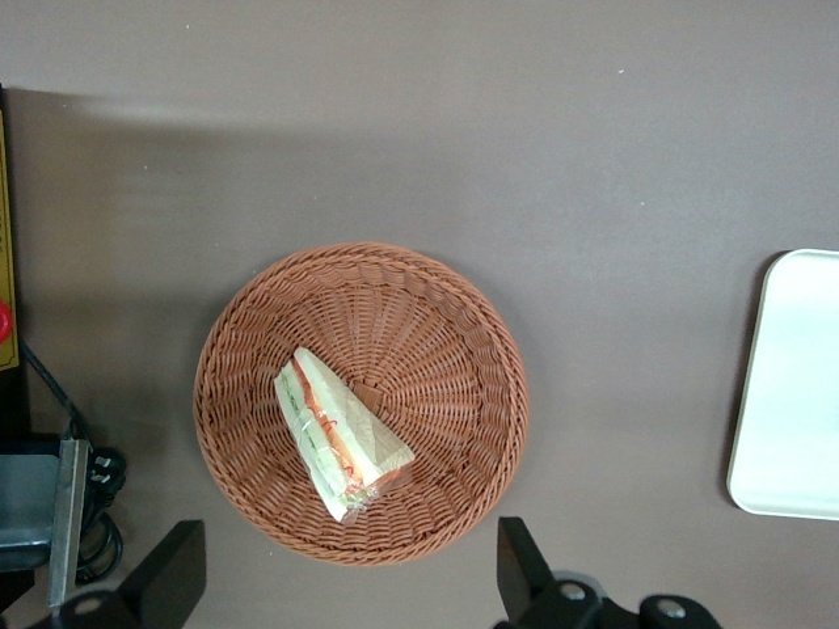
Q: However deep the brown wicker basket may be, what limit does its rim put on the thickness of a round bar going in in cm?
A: about 27.4 centimeters
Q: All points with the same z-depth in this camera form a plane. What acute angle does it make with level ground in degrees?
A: about 7 degrees
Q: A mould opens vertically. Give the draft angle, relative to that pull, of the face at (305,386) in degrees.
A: about 44 degrees
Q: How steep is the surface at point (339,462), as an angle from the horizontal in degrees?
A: about 42 degrees
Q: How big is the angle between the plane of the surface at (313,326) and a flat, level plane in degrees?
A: about 4 degrees
